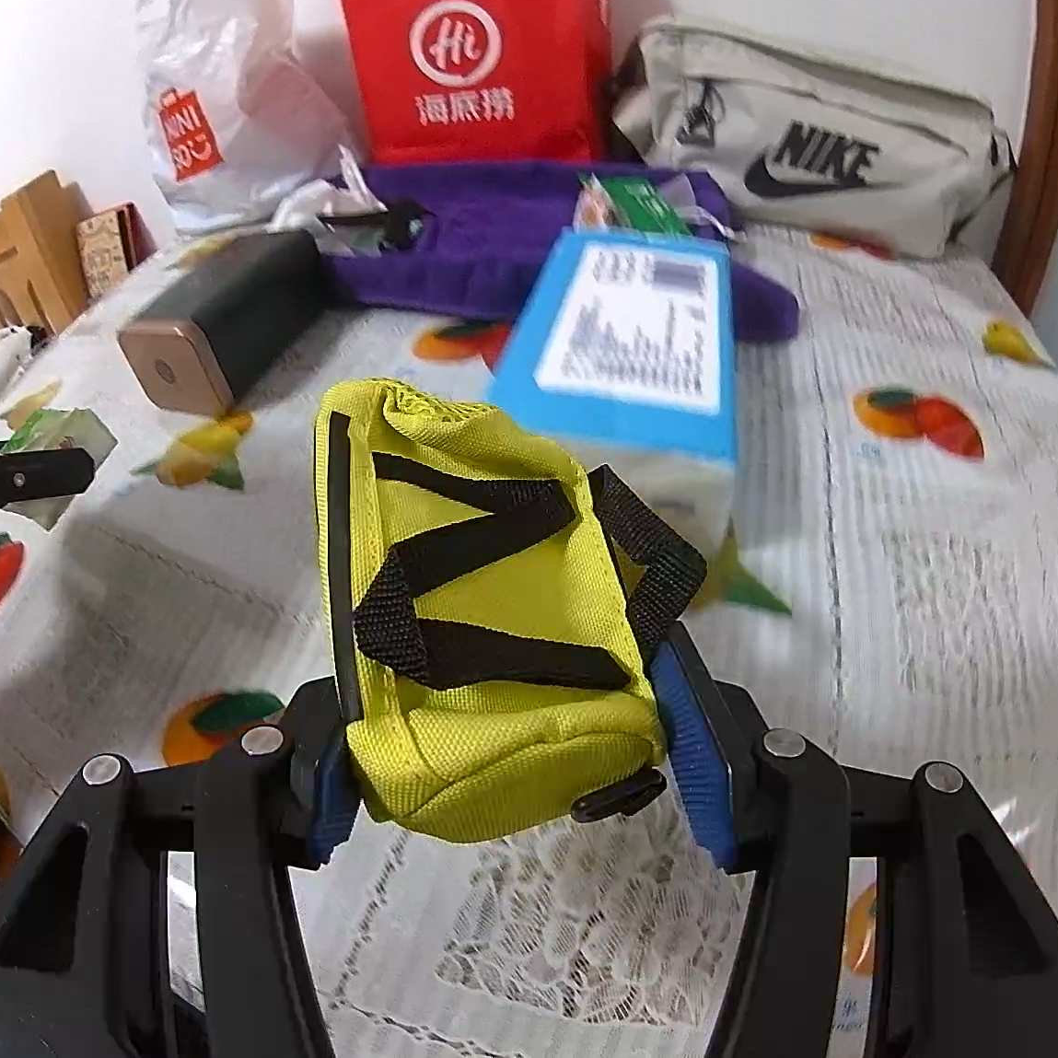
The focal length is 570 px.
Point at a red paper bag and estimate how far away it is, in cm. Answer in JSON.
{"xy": [478, 33], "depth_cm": 37.5}
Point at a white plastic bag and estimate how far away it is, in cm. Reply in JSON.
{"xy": [238, 124], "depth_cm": 40.4}
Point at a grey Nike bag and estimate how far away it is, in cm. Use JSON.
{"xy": [821, 141], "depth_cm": 35.0}
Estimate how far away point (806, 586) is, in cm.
19.4
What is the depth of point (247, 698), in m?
0.180
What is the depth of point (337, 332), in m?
0.339
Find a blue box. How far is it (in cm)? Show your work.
Position in the image: (616, 361)
Edge pixels: (493, 377), (734, 399)
Span in the image = √((734 − 493)² + (399 − 377)²) = 242 px
True span ≈ 8.5 cm
Depth = focal length × true span / span in the image = 570 × 8.5 / 242 = 20.0 cm
